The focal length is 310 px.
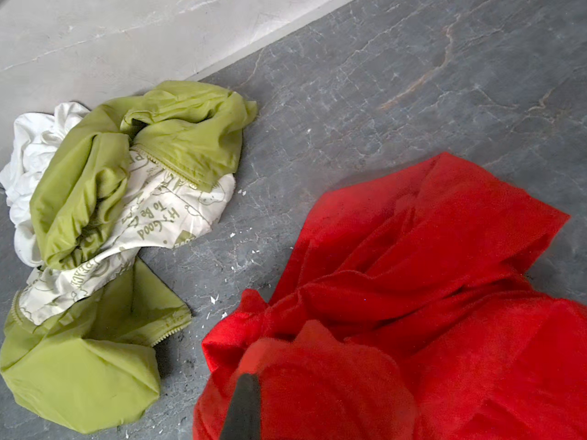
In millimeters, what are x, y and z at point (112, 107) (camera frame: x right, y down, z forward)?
(-284, -165, 449)

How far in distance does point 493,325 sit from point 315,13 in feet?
1.363

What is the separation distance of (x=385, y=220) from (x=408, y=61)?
0.609ft

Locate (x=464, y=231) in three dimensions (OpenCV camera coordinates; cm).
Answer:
(11.9, 0.8, 23.4)

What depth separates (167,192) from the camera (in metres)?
0.331

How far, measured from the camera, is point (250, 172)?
15.39 inches

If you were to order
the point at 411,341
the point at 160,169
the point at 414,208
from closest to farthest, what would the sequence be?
the point at 411,341 → the point at 414,208 → the point at 160,169

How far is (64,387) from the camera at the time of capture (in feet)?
0.938

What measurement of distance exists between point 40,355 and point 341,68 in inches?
17.20

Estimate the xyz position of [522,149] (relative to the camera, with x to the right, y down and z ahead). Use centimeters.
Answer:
(19.5, -5.8, 28.8)

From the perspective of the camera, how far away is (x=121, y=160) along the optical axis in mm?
289

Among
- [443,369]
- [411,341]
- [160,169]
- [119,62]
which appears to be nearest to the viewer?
[443,369]

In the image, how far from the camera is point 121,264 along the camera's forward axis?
36.2 cm

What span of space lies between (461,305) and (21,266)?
69.7 cm

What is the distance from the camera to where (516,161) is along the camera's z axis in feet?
0.942

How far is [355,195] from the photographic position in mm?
305

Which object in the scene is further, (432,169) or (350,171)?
(350,171)

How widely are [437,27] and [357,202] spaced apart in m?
0.211

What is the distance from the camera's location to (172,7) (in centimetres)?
40.6

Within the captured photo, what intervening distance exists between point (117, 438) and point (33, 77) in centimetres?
53.8

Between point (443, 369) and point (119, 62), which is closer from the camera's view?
point (443, 369)

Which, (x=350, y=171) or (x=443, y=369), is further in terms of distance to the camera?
(x=350, y=171)

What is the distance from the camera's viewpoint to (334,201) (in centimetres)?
31.5
